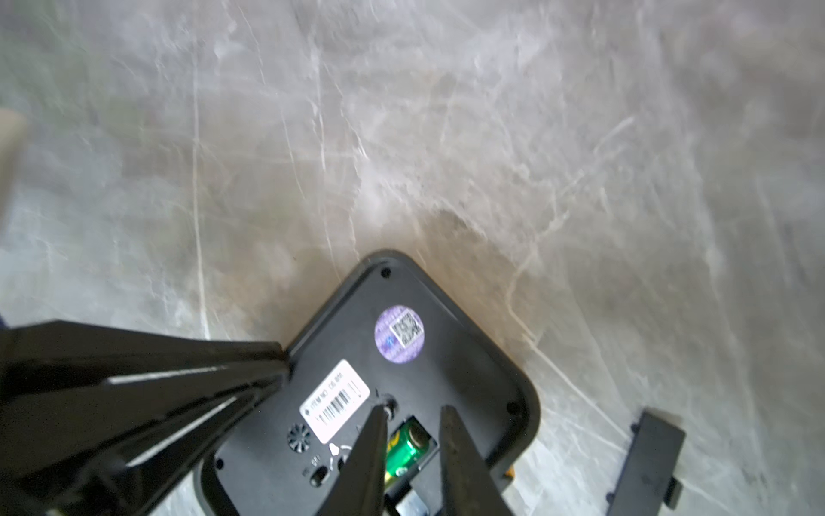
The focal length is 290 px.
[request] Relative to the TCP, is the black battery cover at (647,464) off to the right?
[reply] yes
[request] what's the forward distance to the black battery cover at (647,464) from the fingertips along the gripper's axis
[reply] ~2.3 centimeters
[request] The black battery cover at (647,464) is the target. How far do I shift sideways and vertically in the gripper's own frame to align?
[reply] right: 11.5 centimeters, down: 6.1 centimeters
